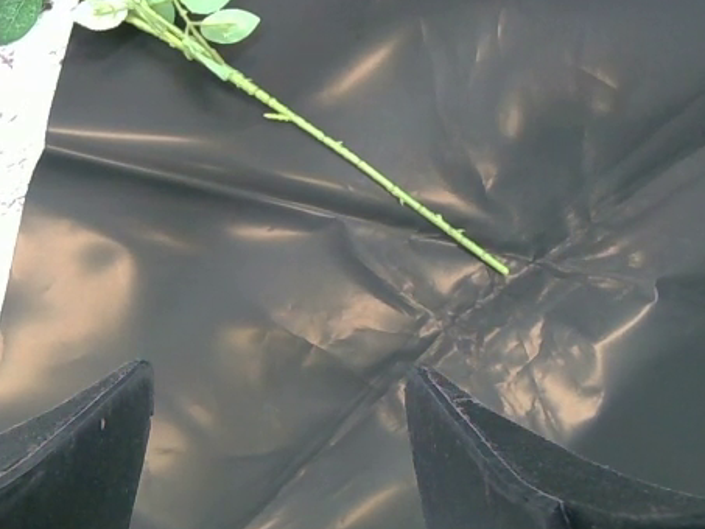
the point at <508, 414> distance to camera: 16.2 in
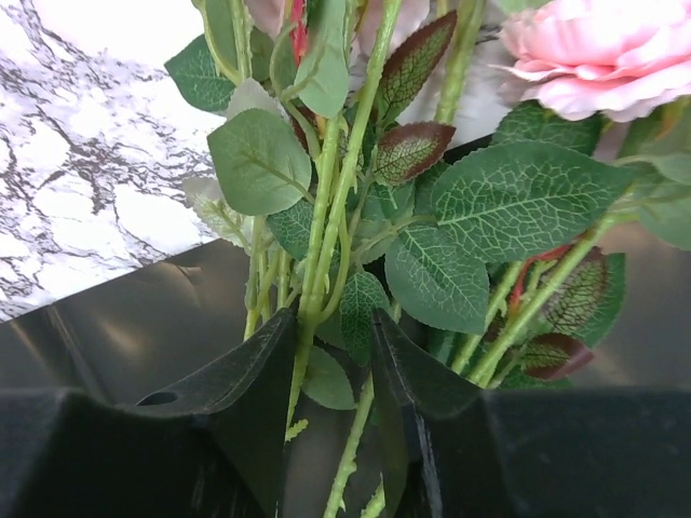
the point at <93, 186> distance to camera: 7.1 in
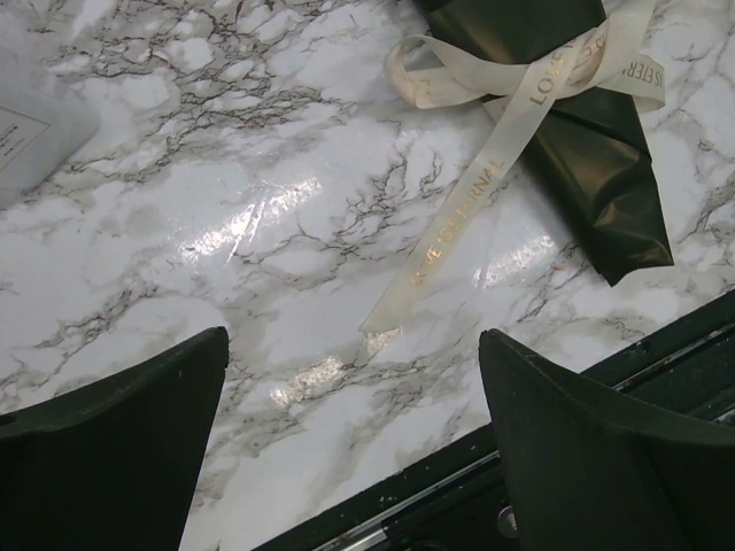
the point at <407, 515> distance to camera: 15.0 in
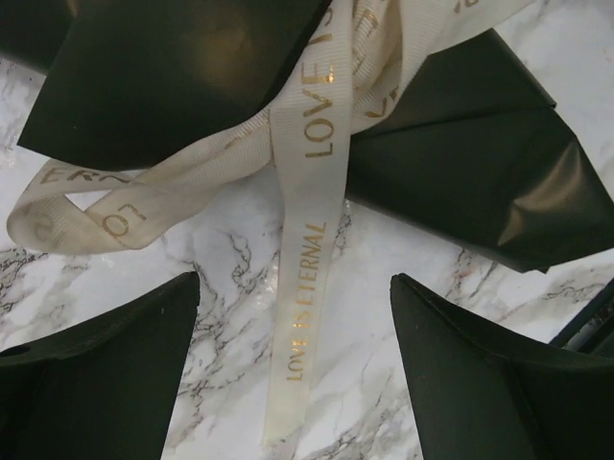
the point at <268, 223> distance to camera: 7.5 in
